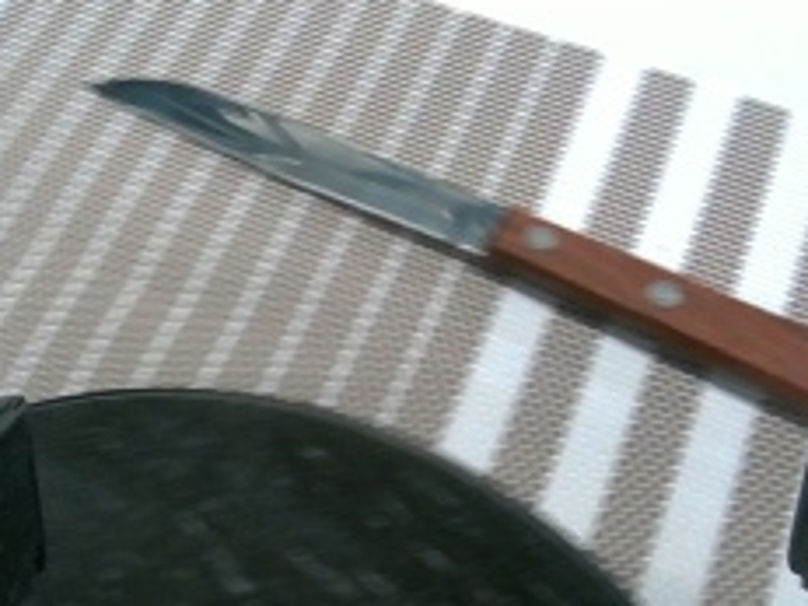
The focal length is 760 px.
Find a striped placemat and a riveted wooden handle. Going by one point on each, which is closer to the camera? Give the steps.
Striped placemat: at (57, 257), depth: about 17.0 cm
Riveted wooden handle: at (743, 341), depth: about 14.9 cm
Depths: 14.9 < 17.0
Closer to the camera: riveted wooden handle
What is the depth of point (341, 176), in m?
0.173
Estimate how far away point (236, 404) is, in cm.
13.1
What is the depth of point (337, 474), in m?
0.129
